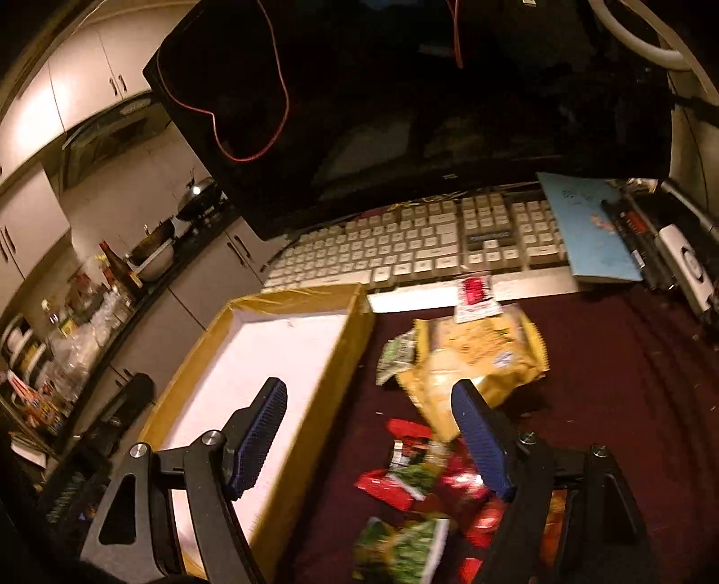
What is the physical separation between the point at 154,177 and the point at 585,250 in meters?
1.871

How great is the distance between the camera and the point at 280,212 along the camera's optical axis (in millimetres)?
435

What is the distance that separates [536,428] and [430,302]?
16.3 cm

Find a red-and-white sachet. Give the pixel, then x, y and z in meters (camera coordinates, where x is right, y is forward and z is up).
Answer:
[474,299], at (0.095, 0.231, 0.009)

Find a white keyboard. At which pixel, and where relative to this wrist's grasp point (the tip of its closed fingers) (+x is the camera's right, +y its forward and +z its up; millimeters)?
[418,252], offset (57, 174, 101)

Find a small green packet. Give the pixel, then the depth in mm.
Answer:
[396, 355], 225 mm

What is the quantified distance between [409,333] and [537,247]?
0.524 feet

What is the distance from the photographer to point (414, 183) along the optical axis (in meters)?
0.345

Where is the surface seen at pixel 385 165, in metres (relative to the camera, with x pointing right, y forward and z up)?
(0.026, 0.333, 0.191)

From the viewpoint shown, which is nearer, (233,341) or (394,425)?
(394,425)

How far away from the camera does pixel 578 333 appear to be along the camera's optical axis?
0.181m

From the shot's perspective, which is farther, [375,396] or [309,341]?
[309,341]

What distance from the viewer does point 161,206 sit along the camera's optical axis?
1.197 meters

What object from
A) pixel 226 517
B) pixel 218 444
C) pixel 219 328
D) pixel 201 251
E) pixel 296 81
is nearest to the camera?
pixel 226 517

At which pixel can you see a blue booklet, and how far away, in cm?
[589,225], 21.0 cm

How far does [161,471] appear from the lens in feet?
0.183

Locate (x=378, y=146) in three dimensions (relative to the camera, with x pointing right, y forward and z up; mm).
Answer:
(16, 312, 210)

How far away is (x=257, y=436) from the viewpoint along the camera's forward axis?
0.080 m

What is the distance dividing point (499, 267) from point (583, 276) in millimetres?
89

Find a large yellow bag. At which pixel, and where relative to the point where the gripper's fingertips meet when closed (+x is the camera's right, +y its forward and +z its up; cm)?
(481,355), offset (6.8, 2.6, 0.9)

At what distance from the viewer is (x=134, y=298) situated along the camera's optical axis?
0.751 m

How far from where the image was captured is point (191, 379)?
30.9 centimetres
